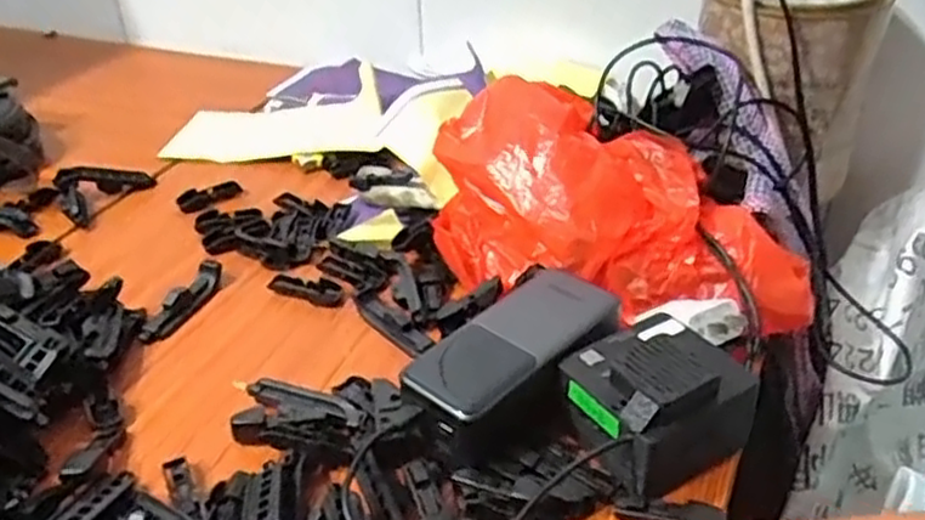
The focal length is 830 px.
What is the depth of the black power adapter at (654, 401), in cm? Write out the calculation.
Opposite edges: (584, 445), (734, 359)
Real size ~ 8.9 cm
Size in pixels = sqrt((734 - 584)**2 + (445 - 359)**2) = 173 px
Depth = focal length * real size / size in pixels = 830 * 8.9 / 173 = 42.7 cm
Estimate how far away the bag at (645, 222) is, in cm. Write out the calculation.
Opposite edges: (433, 224), (813, 295)
Real size ~ 25.0 cm
Size in pixels = sqrt((813 - 433)**2 + (295 - 224)**2) = 387 px
Depth = focal length * real size / size in pixels = 830 * 25.0 / 387 = 53.6 cm
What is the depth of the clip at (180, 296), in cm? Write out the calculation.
Opposite edges: (139, 340), (221, 264)
Real size ~ 7.3 cm
Size in pixels = sqrt((221 - 139)**2 + (340 - 264)**2) = 112 px
Depth = focal length * real size / size in pixels = 830 * 7.3 / 112 = 54.1 cm
